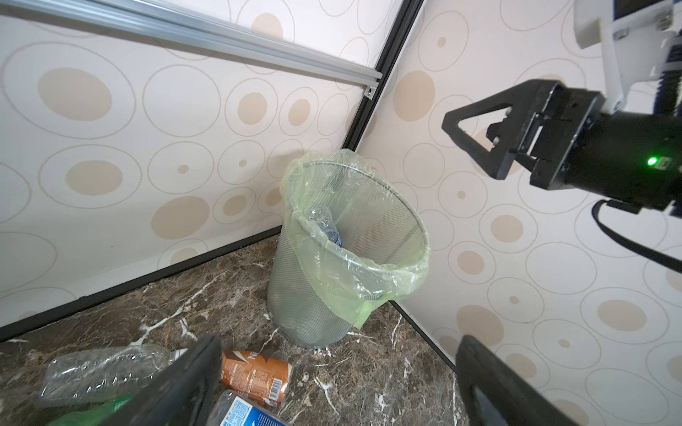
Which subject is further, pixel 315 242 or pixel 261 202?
pixel 261 202

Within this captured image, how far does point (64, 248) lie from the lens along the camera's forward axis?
36.5cm

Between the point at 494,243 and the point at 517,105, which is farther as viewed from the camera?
the point at 494,243

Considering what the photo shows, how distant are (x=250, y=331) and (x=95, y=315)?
0.822 ft

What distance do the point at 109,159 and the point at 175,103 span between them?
0.380ft

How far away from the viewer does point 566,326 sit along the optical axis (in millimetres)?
490

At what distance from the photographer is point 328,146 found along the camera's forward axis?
2.196 ft

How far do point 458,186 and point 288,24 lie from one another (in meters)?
0.462

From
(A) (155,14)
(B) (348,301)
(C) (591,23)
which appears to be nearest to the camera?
(C) (591,23)

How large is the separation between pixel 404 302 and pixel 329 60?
2.086 feet

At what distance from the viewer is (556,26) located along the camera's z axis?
40.4cm

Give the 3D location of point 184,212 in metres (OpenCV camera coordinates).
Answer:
(-0.309, -0.002, 0.479)

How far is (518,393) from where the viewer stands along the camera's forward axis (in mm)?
65

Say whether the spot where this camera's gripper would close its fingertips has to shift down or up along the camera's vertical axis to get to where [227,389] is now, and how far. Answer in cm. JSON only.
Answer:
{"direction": "down", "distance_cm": 20.2}

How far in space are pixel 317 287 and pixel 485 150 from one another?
0.884 feet

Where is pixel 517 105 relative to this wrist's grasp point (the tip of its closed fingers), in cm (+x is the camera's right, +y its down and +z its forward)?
(13.1, -12.4, 7.8)

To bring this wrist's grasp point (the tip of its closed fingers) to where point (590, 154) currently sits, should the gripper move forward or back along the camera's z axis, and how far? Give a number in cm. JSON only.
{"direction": "forward", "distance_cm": 7.6}

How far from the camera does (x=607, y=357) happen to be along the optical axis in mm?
460

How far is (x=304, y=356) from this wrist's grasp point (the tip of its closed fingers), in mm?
449

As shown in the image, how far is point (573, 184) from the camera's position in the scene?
18.7cm

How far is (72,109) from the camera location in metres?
0.278

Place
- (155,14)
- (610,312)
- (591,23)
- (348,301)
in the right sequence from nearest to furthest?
(591,23)
(155,14)
(348,301)
(610,312)

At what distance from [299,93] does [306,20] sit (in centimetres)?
11.7

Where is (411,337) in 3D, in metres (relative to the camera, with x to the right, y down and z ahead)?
(0.187, 0.297, 0.610)

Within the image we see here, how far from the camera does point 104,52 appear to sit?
0.875ft

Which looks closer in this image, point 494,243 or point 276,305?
point 276,305

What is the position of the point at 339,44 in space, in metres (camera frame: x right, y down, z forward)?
(0.003, -0.315, 0.477)
